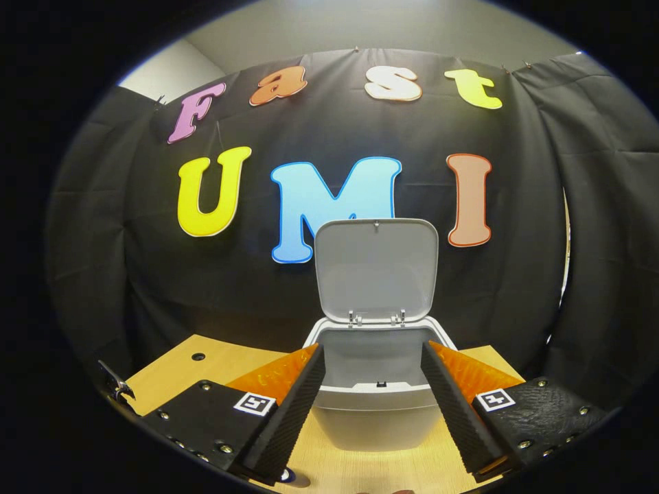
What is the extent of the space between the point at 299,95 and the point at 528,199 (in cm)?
82.0

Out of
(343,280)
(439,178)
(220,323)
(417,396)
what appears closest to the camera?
(417,396)

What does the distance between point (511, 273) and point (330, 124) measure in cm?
73.6

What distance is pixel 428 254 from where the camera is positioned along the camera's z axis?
307mm

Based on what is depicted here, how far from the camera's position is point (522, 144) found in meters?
0.420

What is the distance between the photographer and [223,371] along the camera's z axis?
1.645 ft

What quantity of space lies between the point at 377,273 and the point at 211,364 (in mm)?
629

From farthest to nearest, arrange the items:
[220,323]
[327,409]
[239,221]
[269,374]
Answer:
[220,323]
[239,221]
[327,409]
[269,374]

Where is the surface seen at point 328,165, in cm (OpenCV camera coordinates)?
(-1.0, -24.1, 53.3)

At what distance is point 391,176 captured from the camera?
50.2 cm

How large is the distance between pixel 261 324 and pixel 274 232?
319 mm

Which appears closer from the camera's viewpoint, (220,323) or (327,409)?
(327,409)

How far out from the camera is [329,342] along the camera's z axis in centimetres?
36.4

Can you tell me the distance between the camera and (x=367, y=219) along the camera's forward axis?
1.019ft

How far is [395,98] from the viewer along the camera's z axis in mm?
502

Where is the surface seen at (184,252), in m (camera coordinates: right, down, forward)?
(-0.505, 0.015, 0.629)

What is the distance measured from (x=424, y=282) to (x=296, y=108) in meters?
0.658

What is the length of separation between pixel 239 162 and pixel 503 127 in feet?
2.779

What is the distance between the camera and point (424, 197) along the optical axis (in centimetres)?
50.3

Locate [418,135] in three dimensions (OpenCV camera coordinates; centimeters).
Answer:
(22.8, -35.5, 49.3)

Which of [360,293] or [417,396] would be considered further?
[360,293]

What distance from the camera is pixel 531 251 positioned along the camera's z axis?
1.462 feet

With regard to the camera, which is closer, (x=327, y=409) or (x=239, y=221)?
(x=327, y=409)
